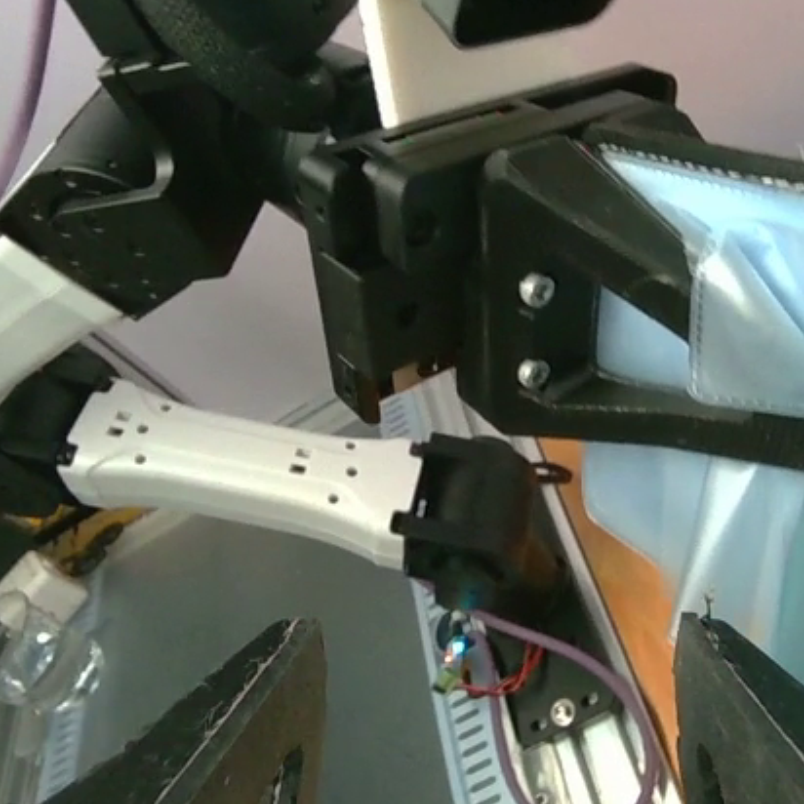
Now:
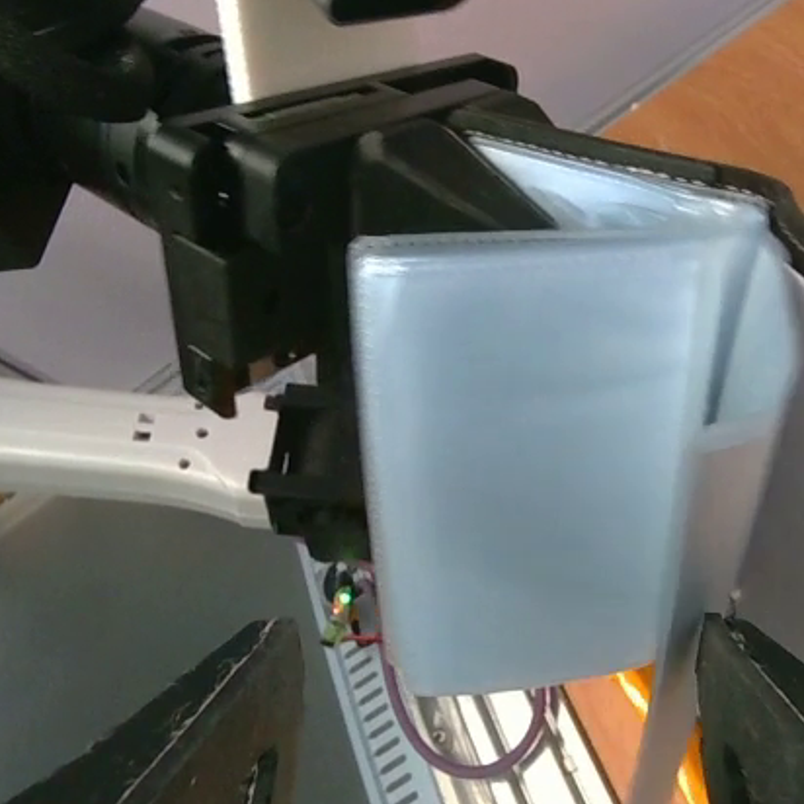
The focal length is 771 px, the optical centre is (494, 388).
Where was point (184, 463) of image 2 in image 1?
[333, 498]
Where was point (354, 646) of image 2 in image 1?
[463, 696]
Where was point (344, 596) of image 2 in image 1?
[457, 645]
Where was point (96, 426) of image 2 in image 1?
[257, 454]
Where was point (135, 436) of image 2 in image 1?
[291, 468]
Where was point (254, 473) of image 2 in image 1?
[396, 514]
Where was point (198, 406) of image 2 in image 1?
[349, 446]
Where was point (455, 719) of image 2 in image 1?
[558, 782]
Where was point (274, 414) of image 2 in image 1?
[418, 460]
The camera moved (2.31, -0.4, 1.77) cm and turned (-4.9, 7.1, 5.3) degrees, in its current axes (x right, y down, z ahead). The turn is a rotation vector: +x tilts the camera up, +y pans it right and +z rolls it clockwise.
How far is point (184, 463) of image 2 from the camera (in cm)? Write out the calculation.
In image 1: (333, 498)
Lens distortion: small
Without the rotation = (333, 498) rotated by (4.9, -7.1, -5.3) degrees = (240, 453)
Parallax in x = 240 - 184 = 56 px
Pixels from centre = 240 - 494 = -254 px
Depth = (focal length × move right - pixels from centre × move ahead) / parallax = (771 × 2.31 - (-254) × 1.77) / 56 = (1781.01 - (-449.58)) / 56 = 2230.59 / 56 = 39.8 cm
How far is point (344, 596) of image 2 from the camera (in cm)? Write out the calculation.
In image 1: (457, 645)
Lens distortion: small
Without the rotation = (457, 645) rotated by (4.9, -7.1, -5.3) degrees = (383, 583)
Parallax in x = 383 - 344 = 39 px
Pixels from centre = 383 - 494 = -111 px
Depth = (focal length × move right - pixels from centre × move ahead) / parallax = (771 × 2.31 - (-111) × 1.77) / 39 = (1781.01 - (-196.47)) / 39 = 1977.48 / 39 = 50.7 cm
